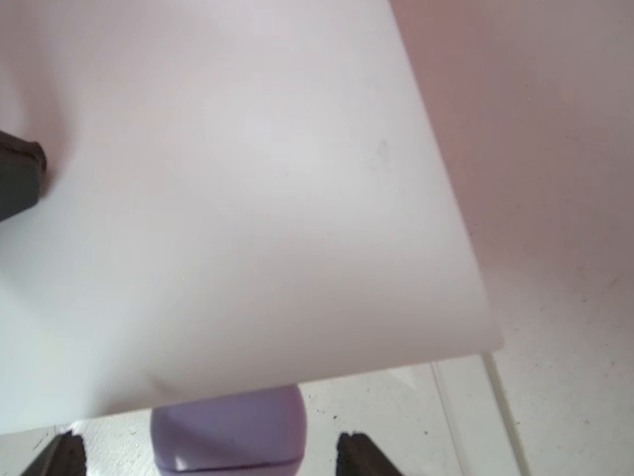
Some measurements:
**Which of point (503, 278) and point (332, 240) is at the front, depth-wise?**
point (332, 240)

**Give me the direct distance from point (503, 278) to point (326, 357). Answer in m.**
0.18 meters

**depth from camera for point (226, 266)
Answer in m.**
0.10 meters

